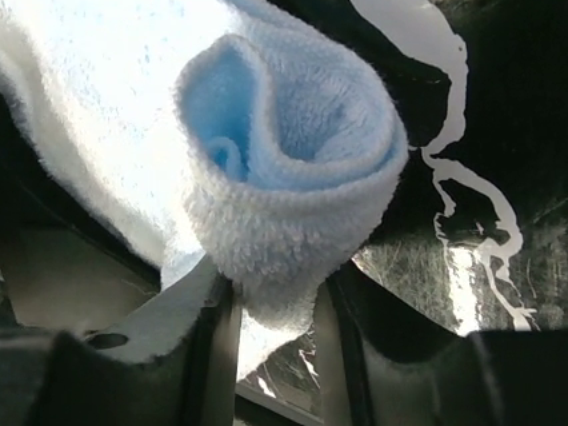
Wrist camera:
Operator: Please compare point (82, 35) and point (199, 76) and say which is nearer to the camera.
(1) point (82, 35) (2) point (199, 76)
Robot: (2) point (199, 76)
Operator: Camera-to-point (50, 11) range?
(1) 261mm (2) 130mm
Robot: (2) 130mm
Operator: For this image, determine the depth of point (259, 164).
(1) 166mm (2) 98mm
Robot: (2) 98mm
